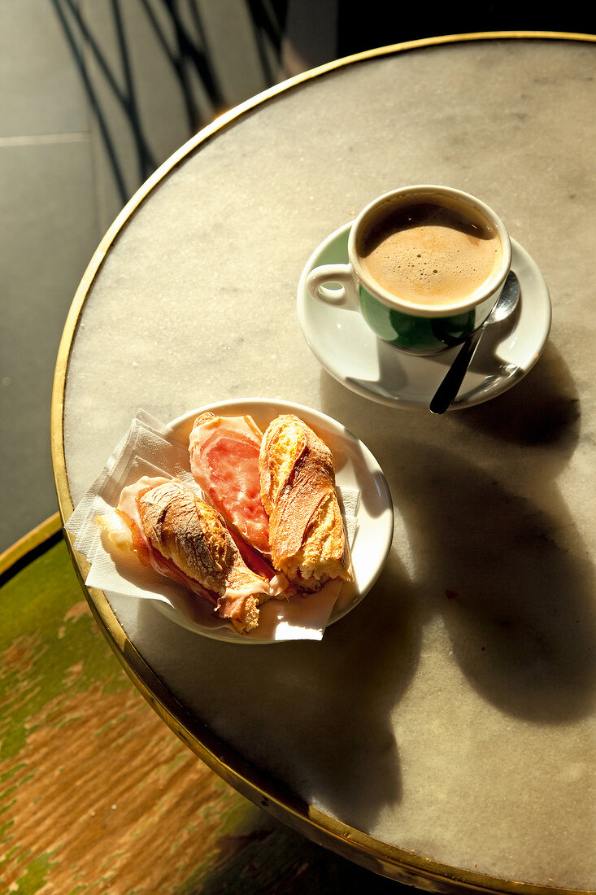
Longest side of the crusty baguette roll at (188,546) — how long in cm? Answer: Around 9.5 centimetres, longest side.
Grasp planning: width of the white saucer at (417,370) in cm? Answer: My estimate is 14.5 centimetres.
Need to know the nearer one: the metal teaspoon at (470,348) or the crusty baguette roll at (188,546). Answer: It's the crusty baguette roll.
